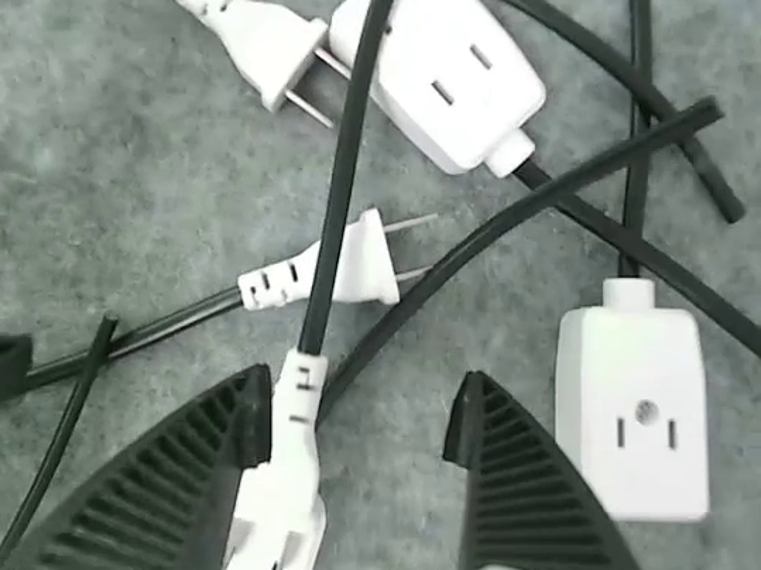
Question: how long the white outlet at (630,419) in real life
[inches] Use a full sentence.
Answer: Taking its longest dimension, the white outlet at (630,419) measures about 2.2 inches.

Question: What distance separates the white outlet at (630,419) from the camera, in inches? Use a full sentence.
Answer: The estimated depth of the white outlet at (630,419) from the camera is 5.9 inches.

